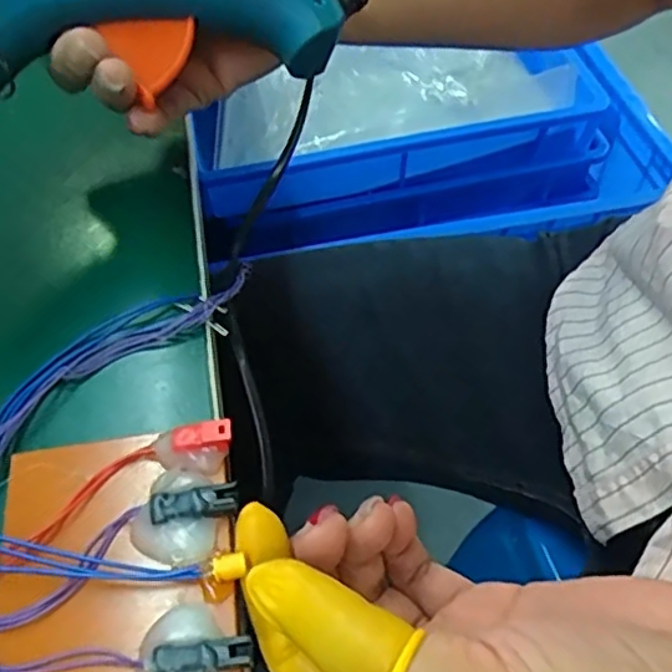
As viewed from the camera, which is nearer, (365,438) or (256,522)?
(256,522)

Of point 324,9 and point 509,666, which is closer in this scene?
point 509,666

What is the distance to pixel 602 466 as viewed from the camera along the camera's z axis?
392 millimetres

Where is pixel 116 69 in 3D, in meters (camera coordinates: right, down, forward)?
(-0.078, -0.095, 0.249)

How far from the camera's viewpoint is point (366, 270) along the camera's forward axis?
542 mm

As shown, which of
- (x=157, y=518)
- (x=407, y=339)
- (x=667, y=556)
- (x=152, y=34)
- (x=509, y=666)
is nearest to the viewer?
(x=509, y=666)

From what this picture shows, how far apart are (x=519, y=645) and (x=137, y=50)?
0.23m

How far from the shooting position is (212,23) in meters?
0.28

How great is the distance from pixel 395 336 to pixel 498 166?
0.34m

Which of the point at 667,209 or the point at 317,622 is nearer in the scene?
the point at 317,622

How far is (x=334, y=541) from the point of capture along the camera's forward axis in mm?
224

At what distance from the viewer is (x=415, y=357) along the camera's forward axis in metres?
0.49

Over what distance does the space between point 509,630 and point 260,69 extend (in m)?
0.25

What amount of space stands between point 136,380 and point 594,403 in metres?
0.25

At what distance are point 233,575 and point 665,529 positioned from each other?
23.3 cm

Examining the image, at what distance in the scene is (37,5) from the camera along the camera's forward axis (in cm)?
25.4

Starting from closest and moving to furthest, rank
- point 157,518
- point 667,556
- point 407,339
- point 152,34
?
1. point 157,518
2. point 152,34
3. point 667,556
4. point 407,339

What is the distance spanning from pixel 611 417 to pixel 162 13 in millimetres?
291

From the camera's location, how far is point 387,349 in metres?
0.49

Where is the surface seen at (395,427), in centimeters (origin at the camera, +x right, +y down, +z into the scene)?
(3.9, 6.1, 49.1)

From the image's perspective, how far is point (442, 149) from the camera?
2.363 ft

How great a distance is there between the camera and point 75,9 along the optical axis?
0.26 m

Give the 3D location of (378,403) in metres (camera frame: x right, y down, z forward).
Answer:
(0.028, 0.045, 0.485)
